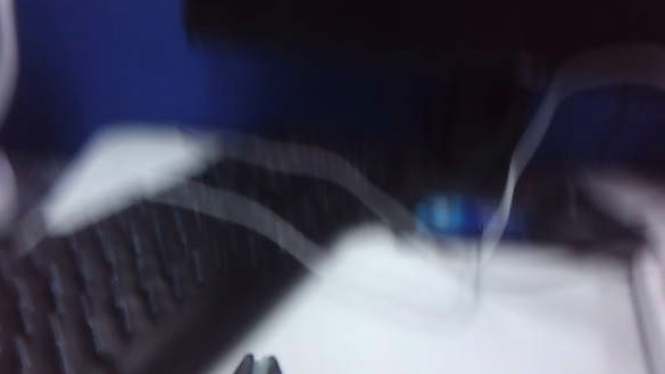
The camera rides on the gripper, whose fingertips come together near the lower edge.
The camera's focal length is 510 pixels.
**Where along the depth axis is the keyboard seen at (74,298), counting from the camera? Roughly is fine.**
The z-distance from the camera to the keyboard seen at (74,298) is 28 cm.

**Side offset from my fingertips to the keyboard seen at (74,298)? Roughly is fine.**
The left-right offset of the keyboard seen at (74,298) with respect to the end effector is 12 cm left.

